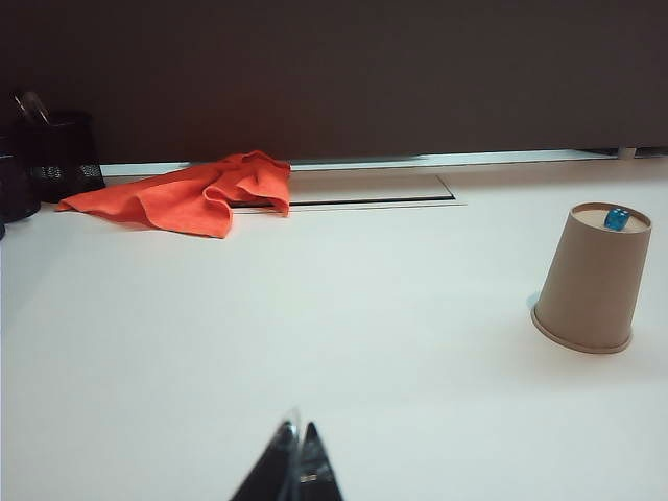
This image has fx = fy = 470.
Query: Could you tell me how far apart the dark pen holder seen at <58, 153> and the cup seen at <591, 280> really are?
Result: 60.3 centimeters
Query: Along the viewing direction, how far away is the cup seen at <591, 280>?
Result: 33.2 centimeters
Query: Pick the farther one: the dark pen holder seen at <58, 153> or the blue die seen at <618, 220>.
Result: the dark pen holder
Query: Determine whether the surface at <146, 127> is positioned at a distance of less than 200 centimeters from the camera.
Result: yes
Query: How far is the surface at <244, 314> from where the picture was taken?
Result: 39.5 centimeters
